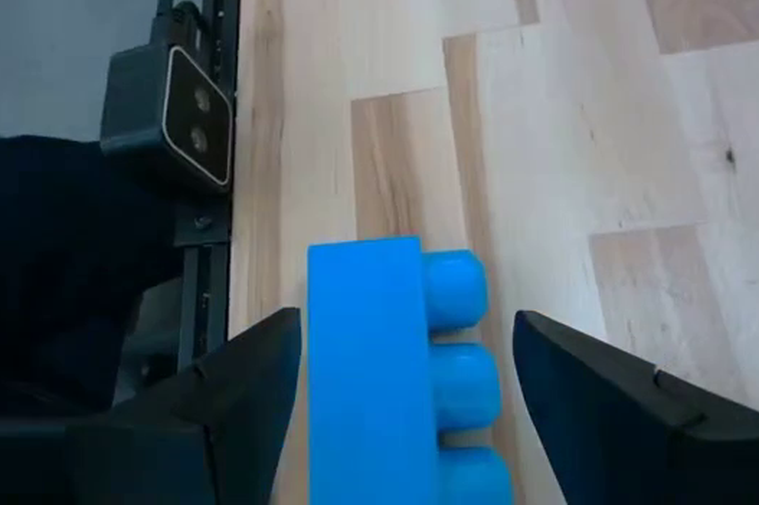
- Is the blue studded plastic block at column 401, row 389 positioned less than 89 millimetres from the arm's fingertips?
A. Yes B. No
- A.
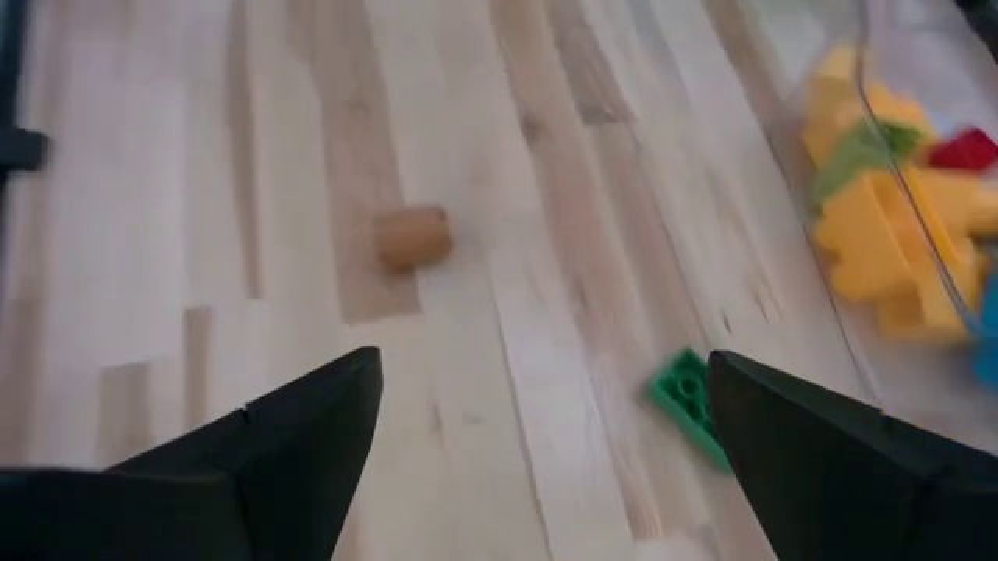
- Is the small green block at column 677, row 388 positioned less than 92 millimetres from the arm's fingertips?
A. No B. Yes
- A.
